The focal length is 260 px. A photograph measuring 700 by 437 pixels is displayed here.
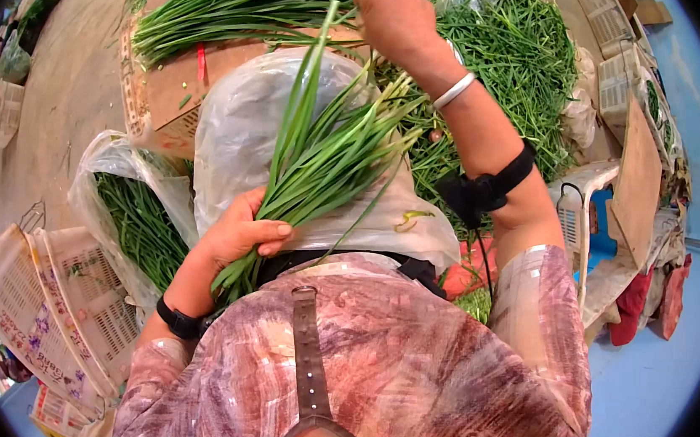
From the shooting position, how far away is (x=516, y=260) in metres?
0.192

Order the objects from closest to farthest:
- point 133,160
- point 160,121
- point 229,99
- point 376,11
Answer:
point 376,11 → point 229,99 → point 160,121 → point 133,160

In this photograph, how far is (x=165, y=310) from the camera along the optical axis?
24.9 centimetres

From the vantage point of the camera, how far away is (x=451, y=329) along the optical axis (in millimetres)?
168

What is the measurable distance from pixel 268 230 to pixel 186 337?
7.45 inches

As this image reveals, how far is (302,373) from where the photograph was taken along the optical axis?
159 mm

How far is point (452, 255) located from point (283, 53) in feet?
1.551

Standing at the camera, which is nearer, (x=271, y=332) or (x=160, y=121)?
(x=271, y=332)

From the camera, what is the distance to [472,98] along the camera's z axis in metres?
0.193

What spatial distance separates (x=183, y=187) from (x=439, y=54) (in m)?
0.573

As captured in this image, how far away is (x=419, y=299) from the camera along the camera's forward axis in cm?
20.7

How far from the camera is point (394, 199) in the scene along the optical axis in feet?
1.169

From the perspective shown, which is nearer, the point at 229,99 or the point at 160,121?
the point at 229,99

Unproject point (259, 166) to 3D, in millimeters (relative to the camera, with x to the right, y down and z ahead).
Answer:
(-117, -67, 316)

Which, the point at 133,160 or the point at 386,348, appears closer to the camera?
the point at 386,348

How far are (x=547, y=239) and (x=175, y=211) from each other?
25.06 inches

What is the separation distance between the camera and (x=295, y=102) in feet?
0.863

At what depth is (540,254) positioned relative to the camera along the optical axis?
0.177 m

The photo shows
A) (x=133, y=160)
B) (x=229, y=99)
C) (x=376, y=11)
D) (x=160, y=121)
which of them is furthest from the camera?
(x=133, y=160)

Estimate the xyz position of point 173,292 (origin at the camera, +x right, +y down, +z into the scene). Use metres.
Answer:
(-0.215, 0.093, 0.253)

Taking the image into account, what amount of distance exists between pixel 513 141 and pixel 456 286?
2.440 ft

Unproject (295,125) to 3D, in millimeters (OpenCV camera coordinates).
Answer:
(-60, -104, 271)

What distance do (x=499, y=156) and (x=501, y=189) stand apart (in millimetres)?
32
